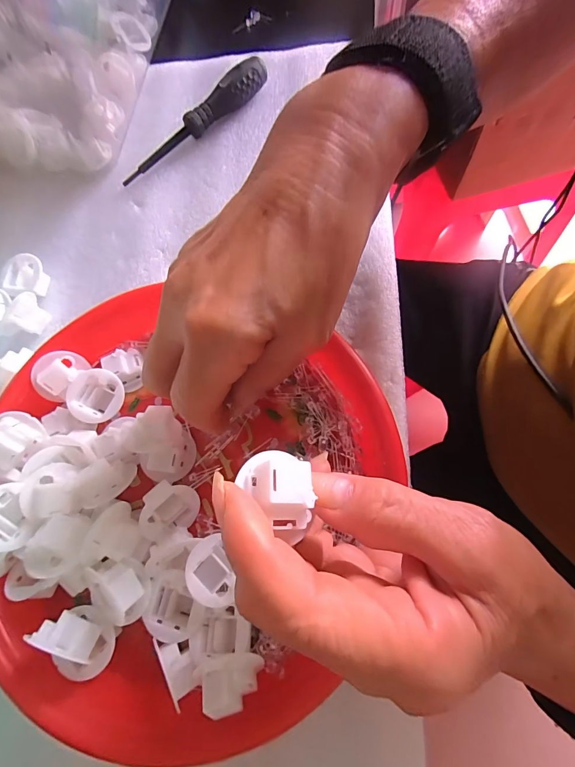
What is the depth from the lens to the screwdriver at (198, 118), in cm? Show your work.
Opposite edges: (126, 186), (258, 57)
Physical span across the view: about 14.7 cm
Apparent span = sqrt((258 - 126)^2 + (186 - 57)^2) = 185 px
Focal length: about 360 px
Depth = focal length * physical span / apparent span = 360 * 14.7 / 185 = 28.6 cm
